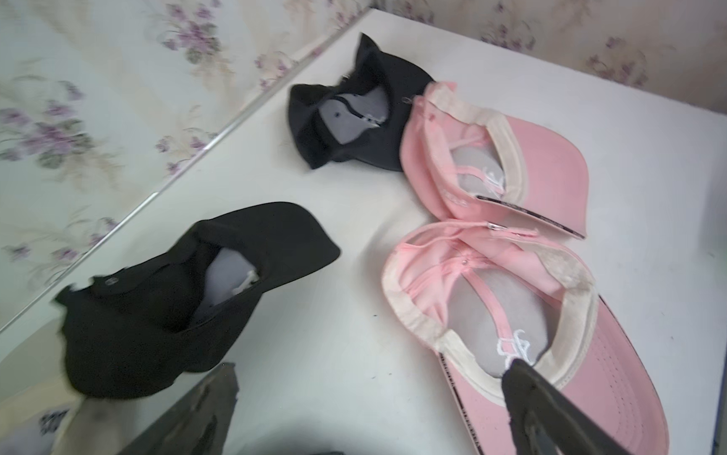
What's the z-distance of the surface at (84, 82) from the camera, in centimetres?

Depth: 36.9 cm.

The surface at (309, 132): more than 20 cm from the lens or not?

Yes.

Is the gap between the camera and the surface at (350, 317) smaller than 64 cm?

Yes.

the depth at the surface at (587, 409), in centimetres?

Depth: 25.9 cm.

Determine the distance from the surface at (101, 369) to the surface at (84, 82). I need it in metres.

roughly 0.349 m

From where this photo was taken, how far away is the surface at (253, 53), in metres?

I'd say 0.531 m.

